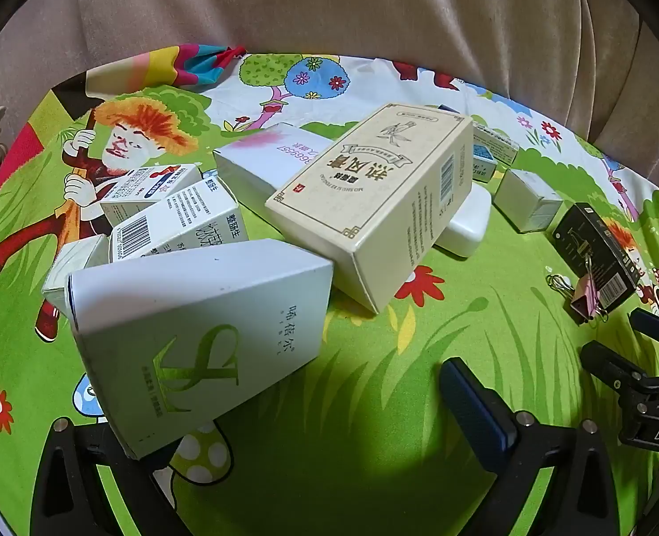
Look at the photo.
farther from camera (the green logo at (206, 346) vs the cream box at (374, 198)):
The cream box
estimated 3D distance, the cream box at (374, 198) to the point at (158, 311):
0.075 m
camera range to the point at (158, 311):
0.048 m
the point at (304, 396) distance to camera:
0.104 m
